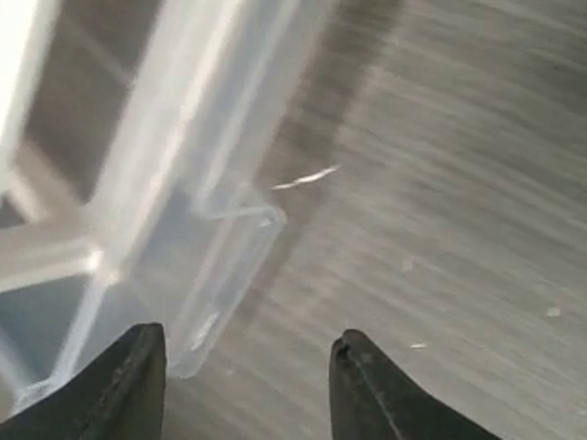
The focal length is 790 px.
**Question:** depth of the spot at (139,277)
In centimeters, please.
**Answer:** About 29.9 centimeters.

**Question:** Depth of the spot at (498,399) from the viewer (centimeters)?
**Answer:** About 22.3 centimeters.

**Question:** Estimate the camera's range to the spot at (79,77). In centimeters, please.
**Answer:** About 29.4 centimeters.

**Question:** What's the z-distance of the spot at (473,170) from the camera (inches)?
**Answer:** About 8.4 inches.

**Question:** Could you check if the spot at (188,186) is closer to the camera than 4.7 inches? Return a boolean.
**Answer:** False

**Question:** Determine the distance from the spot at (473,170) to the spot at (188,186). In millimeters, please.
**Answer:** About 104 millimeters.

